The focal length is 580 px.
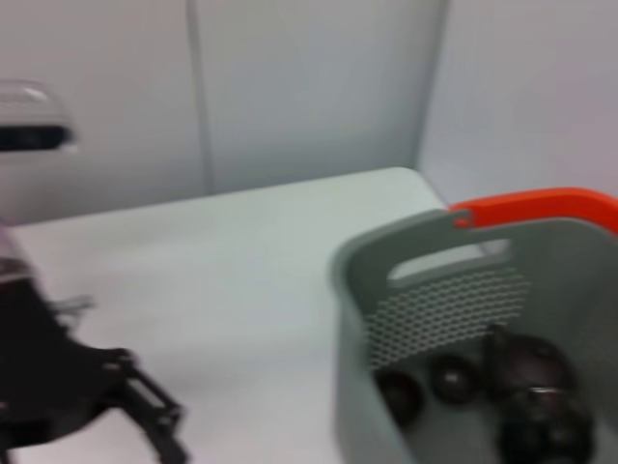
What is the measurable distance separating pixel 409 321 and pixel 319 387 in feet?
0.355

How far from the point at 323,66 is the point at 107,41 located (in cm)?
24.2

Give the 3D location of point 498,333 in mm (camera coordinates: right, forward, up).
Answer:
(169, 541, -90)

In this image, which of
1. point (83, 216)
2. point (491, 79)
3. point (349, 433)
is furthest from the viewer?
point (83, 216)

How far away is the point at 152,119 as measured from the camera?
2.264 feet

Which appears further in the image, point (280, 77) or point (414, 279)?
point (280, 77)

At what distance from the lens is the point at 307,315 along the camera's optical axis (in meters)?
0.604

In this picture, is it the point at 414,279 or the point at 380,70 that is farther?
the point at 380,70

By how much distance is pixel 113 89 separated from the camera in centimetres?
65.3

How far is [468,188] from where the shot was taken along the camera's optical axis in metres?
0.733

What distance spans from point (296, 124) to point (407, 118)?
153 millimetres

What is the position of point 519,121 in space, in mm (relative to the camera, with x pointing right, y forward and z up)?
(214, 616, 120)

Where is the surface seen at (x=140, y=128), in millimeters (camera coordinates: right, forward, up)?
(-206, 695, 127)

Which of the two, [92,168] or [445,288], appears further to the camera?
[92,168]

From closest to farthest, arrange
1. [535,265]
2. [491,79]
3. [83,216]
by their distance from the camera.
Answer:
[535,265]
[491,79]
[83,216]

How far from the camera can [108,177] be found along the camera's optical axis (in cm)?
73.2

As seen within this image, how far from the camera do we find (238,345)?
1.876ft

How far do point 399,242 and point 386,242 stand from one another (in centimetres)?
1.3

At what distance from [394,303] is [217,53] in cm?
35.7

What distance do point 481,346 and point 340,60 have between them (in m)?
0.368

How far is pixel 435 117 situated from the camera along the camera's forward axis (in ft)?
2.487

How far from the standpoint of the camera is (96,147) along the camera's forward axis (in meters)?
0.700

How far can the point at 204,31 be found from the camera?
63.2 centimetres
